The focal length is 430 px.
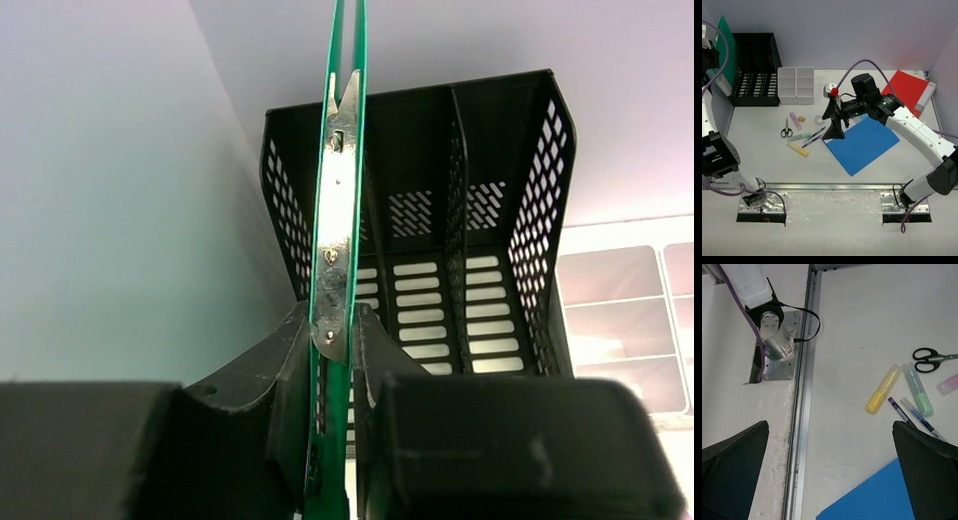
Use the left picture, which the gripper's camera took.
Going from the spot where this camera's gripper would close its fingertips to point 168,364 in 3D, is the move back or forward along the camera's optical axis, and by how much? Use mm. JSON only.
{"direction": "forward", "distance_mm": 100}

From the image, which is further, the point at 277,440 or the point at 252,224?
the point at 252,224

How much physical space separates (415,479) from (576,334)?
47.1 centimetres

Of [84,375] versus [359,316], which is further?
[84,375]

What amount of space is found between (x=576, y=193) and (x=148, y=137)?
0.485 m

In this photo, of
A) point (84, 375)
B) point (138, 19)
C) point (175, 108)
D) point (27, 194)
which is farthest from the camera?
point (175, 108)

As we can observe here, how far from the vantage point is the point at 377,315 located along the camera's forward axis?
0.554 meters

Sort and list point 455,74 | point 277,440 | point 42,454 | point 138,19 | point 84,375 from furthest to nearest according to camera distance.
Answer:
point 455,74
point 138,19
point 84,375
point 277,440
point 42,454

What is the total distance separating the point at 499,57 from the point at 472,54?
0.026 meters

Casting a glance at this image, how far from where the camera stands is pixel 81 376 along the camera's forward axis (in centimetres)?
18.3

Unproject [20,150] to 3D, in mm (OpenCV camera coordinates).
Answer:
(-128, -45, 162)

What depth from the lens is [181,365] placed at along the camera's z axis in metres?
0.264

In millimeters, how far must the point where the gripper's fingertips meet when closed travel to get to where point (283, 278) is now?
351

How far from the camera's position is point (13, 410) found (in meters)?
0.033

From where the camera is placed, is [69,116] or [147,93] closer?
[69,116]

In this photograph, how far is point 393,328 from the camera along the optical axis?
544 millimetres

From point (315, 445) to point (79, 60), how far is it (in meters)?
0.205

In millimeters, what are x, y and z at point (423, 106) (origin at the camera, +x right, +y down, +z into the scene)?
(66, -142, 378)

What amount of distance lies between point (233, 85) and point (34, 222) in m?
0.264

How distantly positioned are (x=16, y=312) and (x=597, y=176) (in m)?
0.556

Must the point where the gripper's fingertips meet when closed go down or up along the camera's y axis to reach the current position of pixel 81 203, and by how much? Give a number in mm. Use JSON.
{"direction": "up", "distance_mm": 45}

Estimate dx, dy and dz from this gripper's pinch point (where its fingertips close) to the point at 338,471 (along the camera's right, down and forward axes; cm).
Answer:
(0.3, 4.2, -3.1)

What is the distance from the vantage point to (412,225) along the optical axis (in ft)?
1.728

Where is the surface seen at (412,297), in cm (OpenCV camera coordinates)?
(8.3, 4.2, 56.2)

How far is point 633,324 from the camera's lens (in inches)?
16.64

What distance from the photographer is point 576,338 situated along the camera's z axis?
44.2 cm

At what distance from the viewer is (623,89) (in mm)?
399
